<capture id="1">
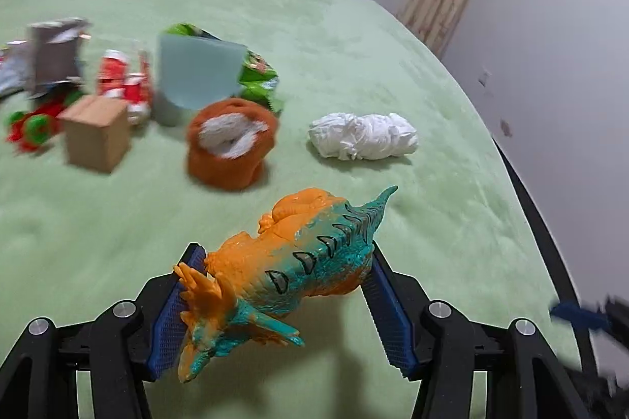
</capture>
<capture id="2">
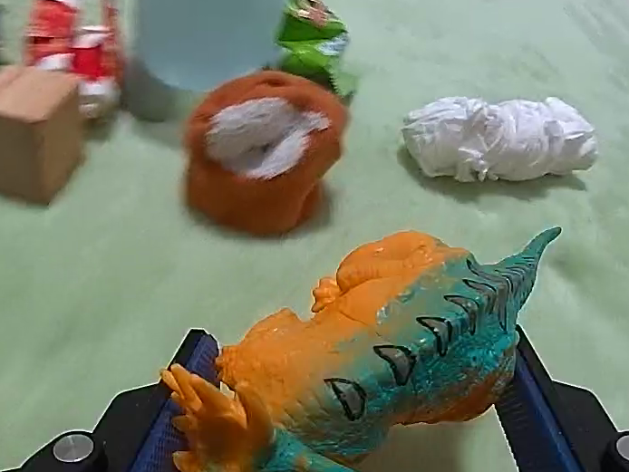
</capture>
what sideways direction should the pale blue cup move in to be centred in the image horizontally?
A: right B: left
A
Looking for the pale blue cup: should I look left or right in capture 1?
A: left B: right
A
